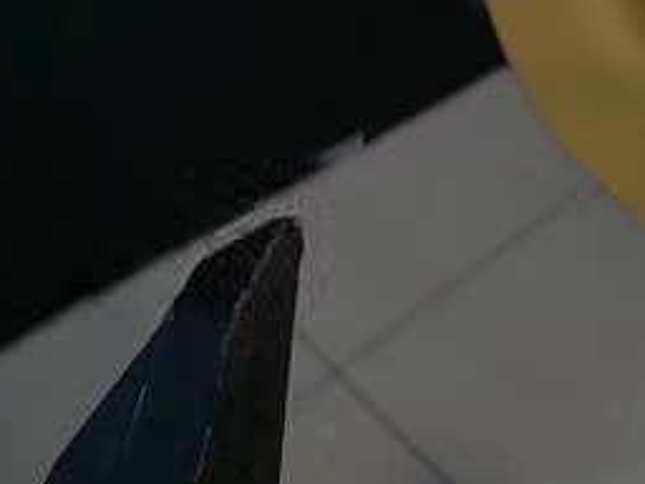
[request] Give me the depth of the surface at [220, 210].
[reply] 1.056 m.
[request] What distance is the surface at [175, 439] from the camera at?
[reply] 0.078 m.
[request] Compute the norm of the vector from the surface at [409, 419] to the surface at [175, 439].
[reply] 0.886 m.
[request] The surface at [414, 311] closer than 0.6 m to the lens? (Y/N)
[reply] N.
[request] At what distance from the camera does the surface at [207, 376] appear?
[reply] 0.083 m.
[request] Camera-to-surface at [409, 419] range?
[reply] 0.948 m.
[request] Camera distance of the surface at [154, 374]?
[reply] 0.085 m.
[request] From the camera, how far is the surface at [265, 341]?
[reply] 0.098 m.
